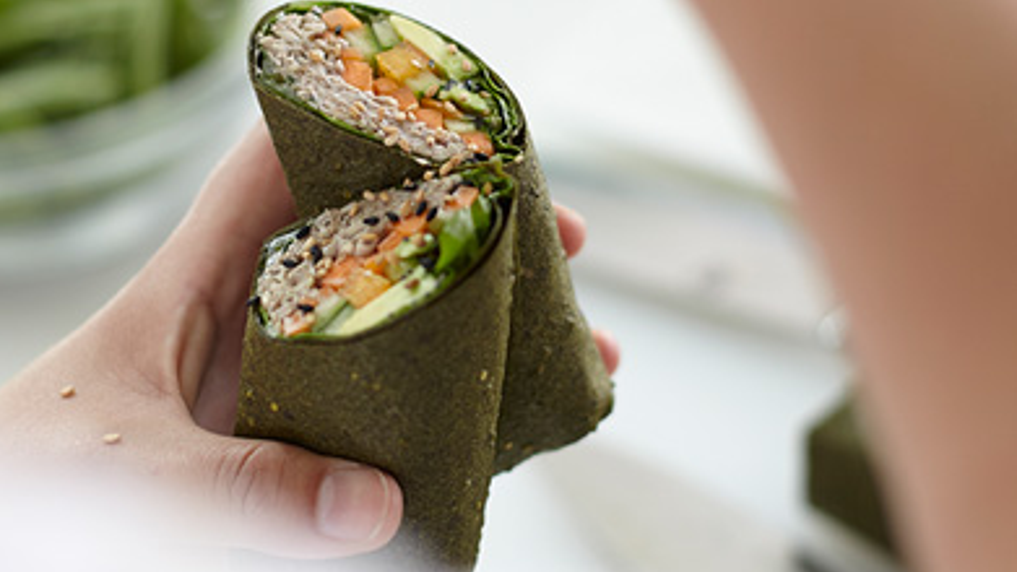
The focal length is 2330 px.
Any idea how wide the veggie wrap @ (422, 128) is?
5.2 cm
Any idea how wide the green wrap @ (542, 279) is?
5.6 cm
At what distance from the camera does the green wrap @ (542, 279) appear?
53.5 cm
